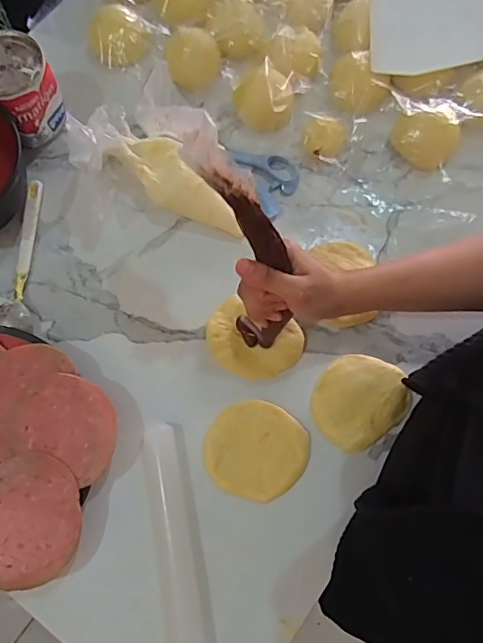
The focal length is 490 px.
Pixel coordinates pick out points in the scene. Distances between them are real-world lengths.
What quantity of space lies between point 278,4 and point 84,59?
21.8 centimetres

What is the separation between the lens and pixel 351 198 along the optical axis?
527mm

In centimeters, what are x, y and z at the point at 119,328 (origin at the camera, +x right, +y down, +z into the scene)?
(-12.0, 0.7, 47.4)

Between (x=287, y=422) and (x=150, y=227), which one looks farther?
(x=150, y=227)

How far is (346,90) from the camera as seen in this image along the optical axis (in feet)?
1.740

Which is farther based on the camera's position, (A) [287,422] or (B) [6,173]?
(B) [6,173]

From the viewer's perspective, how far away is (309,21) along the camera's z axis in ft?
1.767

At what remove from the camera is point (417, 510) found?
0.266m

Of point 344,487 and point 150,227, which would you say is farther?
point 150,227

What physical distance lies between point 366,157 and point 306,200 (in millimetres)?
83

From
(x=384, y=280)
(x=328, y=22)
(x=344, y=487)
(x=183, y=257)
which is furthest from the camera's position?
(x=328, y=22)

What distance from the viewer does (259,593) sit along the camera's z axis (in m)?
0.415

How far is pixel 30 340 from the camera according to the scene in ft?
1.436

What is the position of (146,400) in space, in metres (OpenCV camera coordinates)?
(-0.089, 0.075, 0.455)

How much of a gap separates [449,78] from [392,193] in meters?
0.131

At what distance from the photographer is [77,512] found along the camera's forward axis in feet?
1.297

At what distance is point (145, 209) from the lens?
1.688 feet

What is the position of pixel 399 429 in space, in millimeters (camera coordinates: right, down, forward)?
(145, 101, 459)

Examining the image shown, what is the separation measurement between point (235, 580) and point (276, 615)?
4.3cm

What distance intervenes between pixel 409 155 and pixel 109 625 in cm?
53.8

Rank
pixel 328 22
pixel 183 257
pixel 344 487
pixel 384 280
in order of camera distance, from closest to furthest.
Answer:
pixel 384 280
pixel 344 487
pixel 183 257
pixel 328 22

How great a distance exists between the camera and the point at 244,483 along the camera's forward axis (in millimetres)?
432

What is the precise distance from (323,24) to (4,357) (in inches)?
19.06
